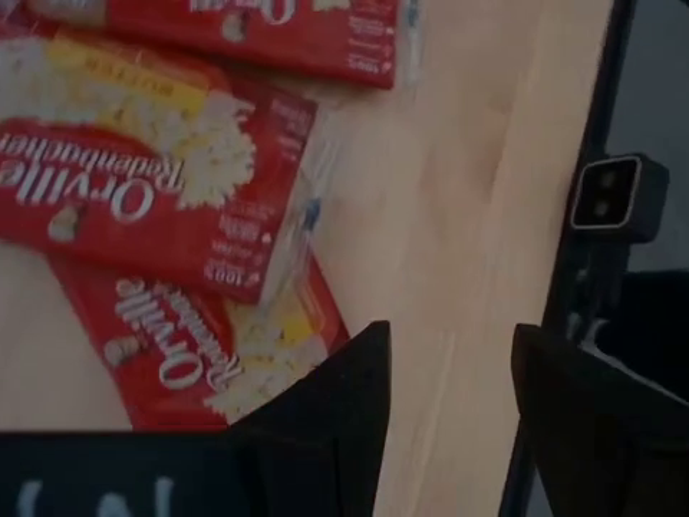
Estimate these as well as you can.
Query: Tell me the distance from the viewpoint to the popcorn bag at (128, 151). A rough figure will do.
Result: Roughly 19 cm from the viewpoint.
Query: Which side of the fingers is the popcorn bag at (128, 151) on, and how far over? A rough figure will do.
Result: Something like 13 cm left.
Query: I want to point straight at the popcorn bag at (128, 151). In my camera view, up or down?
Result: Nudge it up.
